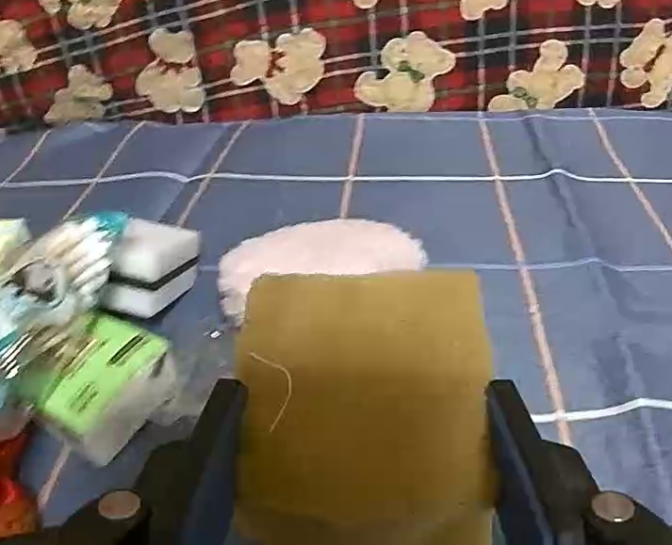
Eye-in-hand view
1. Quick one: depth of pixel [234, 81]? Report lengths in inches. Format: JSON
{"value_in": 17.1}
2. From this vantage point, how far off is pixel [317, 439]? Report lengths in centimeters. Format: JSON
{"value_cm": 11.2}
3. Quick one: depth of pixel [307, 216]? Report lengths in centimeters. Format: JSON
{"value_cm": 31.8}
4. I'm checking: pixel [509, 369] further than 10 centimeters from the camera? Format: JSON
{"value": true}
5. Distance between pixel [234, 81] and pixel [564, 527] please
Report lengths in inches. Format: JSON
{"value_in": 16.7}
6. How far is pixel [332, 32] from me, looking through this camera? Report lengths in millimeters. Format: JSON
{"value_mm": 406}
